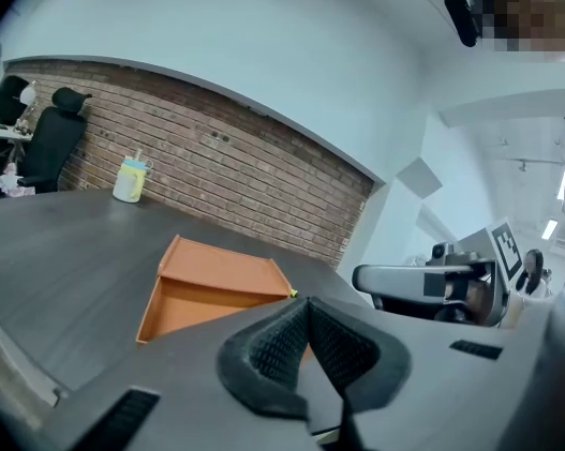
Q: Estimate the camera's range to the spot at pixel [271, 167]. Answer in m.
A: approx. 0.908 m
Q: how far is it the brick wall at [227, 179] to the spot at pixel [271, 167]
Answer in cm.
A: approx. 25.8 cm
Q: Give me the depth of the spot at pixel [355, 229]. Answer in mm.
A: approx. 1116 mm
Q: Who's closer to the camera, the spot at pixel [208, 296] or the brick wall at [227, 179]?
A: the spot at pixel [208, 296]
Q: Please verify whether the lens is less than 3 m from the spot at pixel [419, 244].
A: yes
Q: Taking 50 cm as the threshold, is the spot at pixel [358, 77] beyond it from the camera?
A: yes
